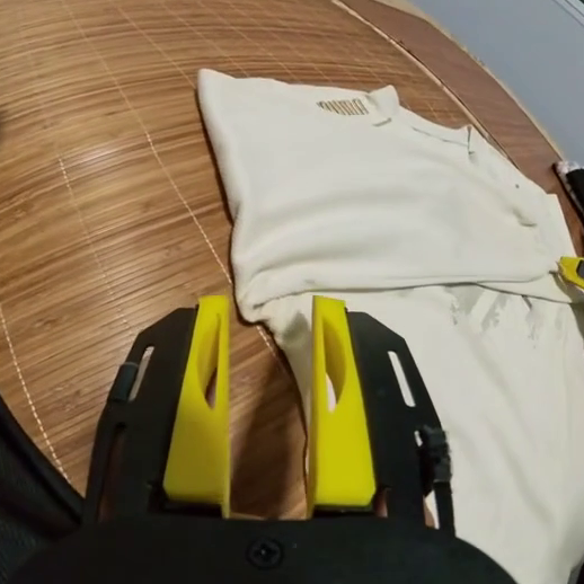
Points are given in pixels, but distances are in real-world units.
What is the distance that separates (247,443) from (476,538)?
23.0 centimetres

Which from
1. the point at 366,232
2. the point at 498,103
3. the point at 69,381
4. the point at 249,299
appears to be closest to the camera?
the point at 69,381

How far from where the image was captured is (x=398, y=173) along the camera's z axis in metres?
0.342

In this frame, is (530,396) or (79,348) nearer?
(79,348)

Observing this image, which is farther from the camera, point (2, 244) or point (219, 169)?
point (219, 169)

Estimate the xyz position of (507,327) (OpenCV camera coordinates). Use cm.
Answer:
(25.2, 3.8, 32.3)

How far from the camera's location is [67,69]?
237 mm

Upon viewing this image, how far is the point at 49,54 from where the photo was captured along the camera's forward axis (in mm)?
237

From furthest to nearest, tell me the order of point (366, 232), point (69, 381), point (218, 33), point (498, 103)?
1. point (498, 103)
2. point (218, 33)
3. point (366, 232)
4. point (69, 381)

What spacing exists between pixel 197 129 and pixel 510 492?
0.459 meters

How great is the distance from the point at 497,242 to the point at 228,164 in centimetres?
34.6

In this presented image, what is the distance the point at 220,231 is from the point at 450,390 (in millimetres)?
231

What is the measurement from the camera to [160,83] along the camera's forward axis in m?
0.269

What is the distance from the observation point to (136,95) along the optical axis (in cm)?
25.2

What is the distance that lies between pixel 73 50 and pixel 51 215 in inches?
10.03

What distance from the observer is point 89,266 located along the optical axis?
0.182 meters

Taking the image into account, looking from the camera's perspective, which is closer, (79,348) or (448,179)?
(79,348)

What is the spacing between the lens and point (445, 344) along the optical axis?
0.881ft

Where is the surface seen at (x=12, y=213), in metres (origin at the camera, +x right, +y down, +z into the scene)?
(-0.200, -0.060, 0.171)

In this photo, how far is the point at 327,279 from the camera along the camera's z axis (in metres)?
0.242

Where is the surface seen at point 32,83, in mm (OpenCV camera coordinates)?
(-258, -218, 214)

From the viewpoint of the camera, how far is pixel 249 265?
214mm

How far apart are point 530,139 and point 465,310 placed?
0.916m
